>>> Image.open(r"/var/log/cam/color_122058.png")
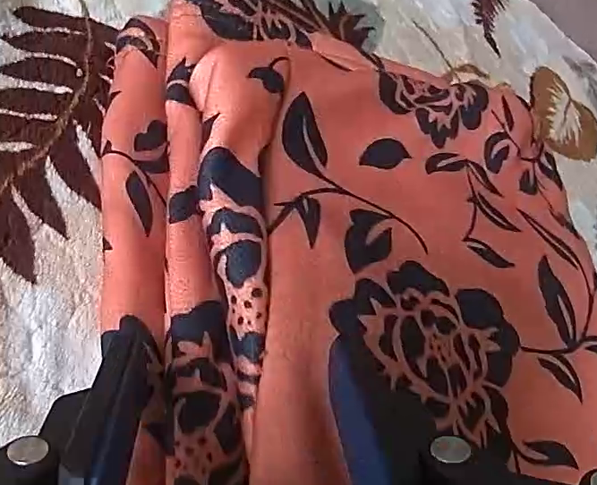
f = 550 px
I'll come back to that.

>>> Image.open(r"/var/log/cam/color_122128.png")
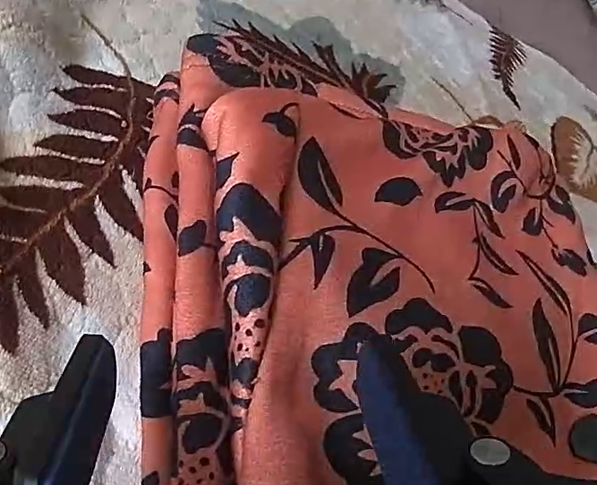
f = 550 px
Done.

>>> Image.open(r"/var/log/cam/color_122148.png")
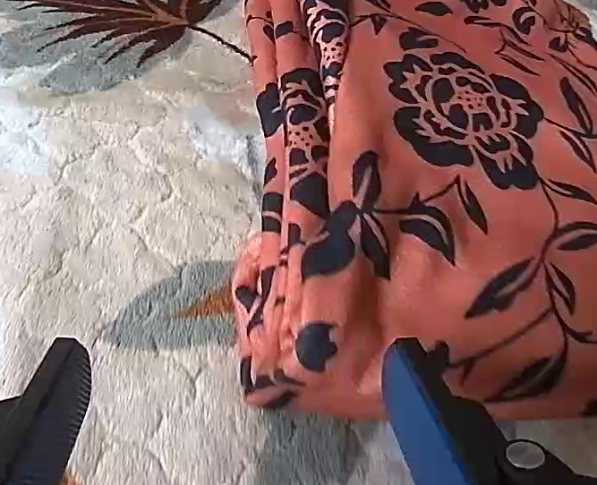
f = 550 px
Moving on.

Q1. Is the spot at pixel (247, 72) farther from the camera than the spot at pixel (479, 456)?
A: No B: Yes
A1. B

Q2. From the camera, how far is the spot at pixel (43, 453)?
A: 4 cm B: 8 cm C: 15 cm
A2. B

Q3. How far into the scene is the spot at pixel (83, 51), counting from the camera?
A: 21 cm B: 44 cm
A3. A

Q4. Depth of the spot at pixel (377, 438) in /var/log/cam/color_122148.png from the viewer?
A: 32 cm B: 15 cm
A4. B

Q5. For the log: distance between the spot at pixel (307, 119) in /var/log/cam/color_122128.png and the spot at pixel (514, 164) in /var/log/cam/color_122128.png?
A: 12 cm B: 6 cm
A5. A

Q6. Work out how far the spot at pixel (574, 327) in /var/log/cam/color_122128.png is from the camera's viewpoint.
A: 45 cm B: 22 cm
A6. B

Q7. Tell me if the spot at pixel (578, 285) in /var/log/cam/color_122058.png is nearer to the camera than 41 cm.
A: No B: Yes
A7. B

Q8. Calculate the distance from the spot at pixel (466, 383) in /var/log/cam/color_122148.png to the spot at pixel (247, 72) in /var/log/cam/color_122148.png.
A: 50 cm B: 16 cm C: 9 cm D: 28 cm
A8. B

